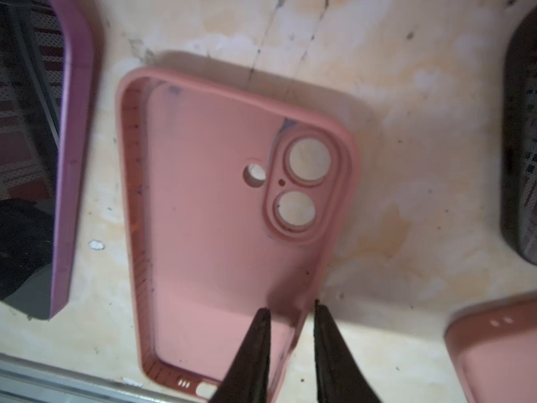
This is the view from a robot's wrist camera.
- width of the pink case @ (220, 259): 80 mm.
